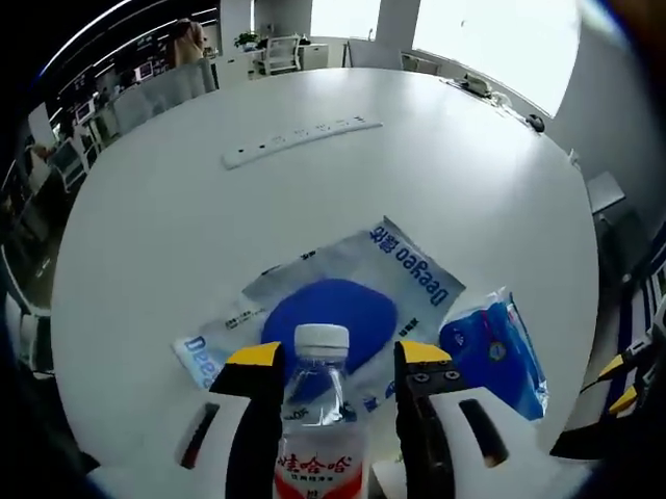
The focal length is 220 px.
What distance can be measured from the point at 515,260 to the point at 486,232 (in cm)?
5.6

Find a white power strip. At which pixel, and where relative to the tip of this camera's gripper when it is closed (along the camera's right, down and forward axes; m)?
(302, 140), offset (-0.056, -0.218, 0.189)

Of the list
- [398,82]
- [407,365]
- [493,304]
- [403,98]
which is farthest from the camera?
[398,82]

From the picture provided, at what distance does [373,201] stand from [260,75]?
3.36 meters

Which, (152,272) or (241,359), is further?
(152,272)

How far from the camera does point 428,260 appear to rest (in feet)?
0.57

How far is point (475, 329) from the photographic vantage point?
0.508ft

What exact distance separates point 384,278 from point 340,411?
0.365ft

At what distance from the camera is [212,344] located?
0.13 metres

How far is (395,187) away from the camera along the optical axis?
263mm

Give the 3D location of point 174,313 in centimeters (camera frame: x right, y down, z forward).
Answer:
(-15.0, 6.0, 15.2)

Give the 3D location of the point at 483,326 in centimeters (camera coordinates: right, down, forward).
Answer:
(12.4, 6.9, 15.1)

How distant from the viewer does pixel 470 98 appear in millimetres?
762

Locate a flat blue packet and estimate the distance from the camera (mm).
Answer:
(343, 307), 160 mm

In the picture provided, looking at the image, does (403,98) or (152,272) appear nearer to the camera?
(152,272)

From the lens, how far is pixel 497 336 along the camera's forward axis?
5.53 inches

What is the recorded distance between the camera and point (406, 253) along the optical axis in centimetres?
18.3

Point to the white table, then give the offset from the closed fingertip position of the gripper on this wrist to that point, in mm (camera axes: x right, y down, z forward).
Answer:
(156, 240), offset (-212, -58, 68)

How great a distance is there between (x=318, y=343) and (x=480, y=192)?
316 mm

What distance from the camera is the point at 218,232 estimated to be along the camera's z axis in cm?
20.6

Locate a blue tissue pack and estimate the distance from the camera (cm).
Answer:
(494, 348), 14.1 cm

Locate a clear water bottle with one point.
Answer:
(321,400)
